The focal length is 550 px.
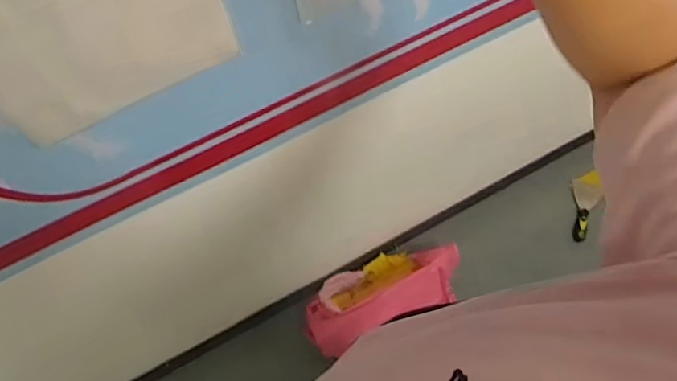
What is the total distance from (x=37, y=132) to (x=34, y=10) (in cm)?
13.7

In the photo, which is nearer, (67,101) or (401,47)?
(67,101)

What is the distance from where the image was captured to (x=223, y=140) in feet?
2.430

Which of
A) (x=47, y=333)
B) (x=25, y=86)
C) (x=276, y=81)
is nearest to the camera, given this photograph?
(x=25, y=86)

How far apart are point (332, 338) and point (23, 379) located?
30.81 inches

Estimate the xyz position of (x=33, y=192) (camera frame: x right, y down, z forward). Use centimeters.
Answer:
(-32.2, 0.2, 57.6)

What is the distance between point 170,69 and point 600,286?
1.373ft

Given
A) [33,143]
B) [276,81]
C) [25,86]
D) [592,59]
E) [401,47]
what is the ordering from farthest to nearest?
[401,47], [276,81], [33,143], [25,86], [592,59]

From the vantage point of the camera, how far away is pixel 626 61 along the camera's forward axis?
0.350 m

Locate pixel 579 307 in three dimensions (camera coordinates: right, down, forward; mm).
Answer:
(134, 65, 303)

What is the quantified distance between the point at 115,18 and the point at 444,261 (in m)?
1.118

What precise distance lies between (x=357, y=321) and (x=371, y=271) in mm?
180

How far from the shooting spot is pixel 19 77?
1.445ft

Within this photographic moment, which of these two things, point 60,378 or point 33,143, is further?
point 60,378

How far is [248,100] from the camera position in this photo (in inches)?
27.78

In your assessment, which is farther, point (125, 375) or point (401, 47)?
point (125, 375)

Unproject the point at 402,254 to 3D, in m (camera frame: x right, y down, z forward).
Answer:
(0.181, 0.181, 1.548)

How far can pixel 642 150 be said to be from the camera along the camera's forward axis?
318 mm

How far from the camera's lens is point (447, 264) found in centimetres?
141.3

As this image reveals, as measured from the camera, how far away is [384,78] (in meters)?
0.825

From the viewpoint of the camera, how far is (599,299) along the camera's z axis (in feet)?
0.974

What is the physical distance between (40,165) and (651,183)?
21.12 inches

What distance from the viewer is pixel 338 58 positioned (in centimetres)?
75.0
